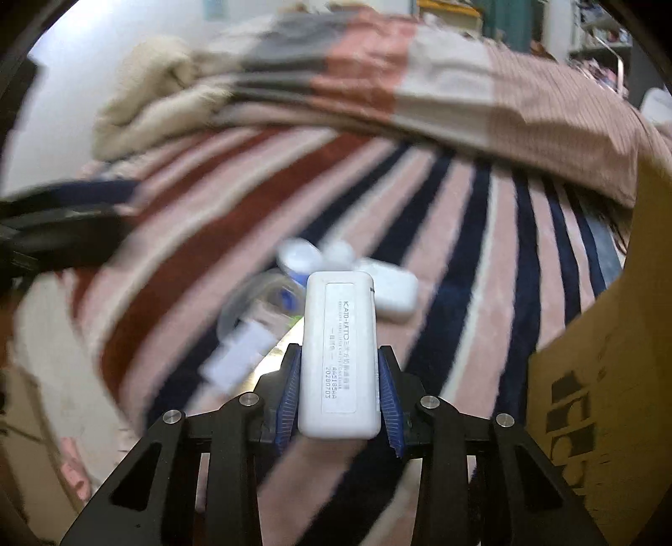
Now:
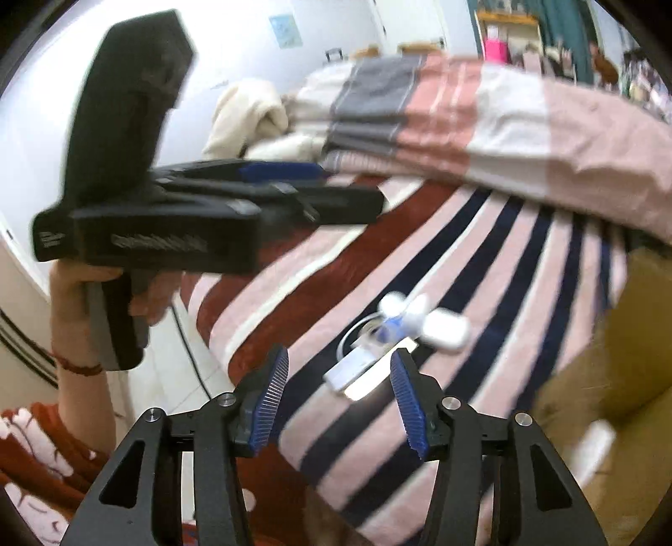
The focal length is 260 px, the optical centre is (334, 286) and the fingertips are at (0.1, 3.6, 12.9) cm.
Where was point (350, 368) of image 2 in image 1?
[241, 353]
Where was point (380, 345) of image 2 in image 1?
[283, 314]
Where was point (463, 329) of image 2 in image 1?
[409, 287]
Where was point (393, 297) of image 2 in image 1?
[297, 245]
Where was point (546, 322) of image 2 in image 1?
[514, 275]
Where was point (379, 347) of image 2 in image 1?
[281, 317]
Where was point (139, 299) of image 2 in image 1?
out of view
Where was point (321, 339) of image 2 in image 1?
[194, 315]
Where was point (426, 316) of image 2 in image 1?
[353, 270]
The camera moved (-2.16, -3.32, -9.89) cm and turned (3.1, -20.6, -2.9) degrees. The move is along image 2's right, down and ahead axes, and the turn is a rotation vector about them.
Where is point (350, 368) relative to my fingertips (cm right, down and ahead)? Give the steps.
Same point in image 1: (241, 353)
Lens distortion: too large to triangulate
Depth by eye ≈ 25.4 cm
Right of the camera ≈ 1.6 cm
Down from the camera ≈ 8.3 cm
Offset = (right, down, depth) - fingertips = (1.6, 8.3, 25.4) - (0.1, 3.6, 12.9) = (1.5, 4.7, 12.5) cm
Between the fingers? no
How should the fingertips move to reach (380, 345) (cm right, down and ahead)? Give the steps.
Same point in image 1: (283, 314)
Lens distortion: too large to triangulate
Depth by eye ≈ 26.7 cm
Right of the camera ≈ 4.8 cm
Down from the camera ≈ 6.2 cm
Offset = (right, down, depth) - fingertips = (4.8, 6.2, 26.7) - (0.1, 3.6, 12.9) = (4.7, 2.6, 13.8) cm
Between the fingers? no
